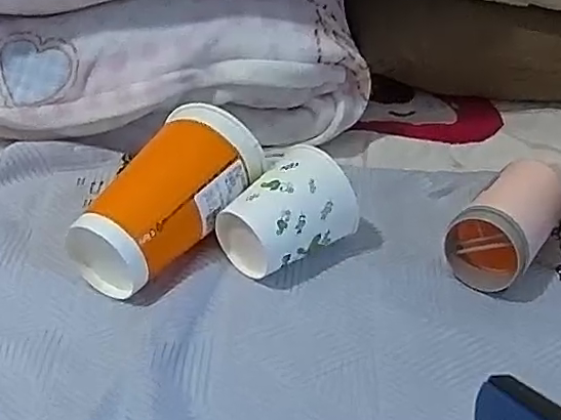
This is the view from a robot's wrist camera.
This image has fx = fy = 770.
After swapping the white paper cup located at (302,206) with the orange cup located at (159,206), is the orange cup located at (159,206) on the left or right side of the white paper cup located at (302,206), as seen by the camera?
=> right
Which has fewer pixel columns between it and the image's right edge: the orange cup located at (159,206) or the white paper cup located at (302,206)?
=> the white paper cup
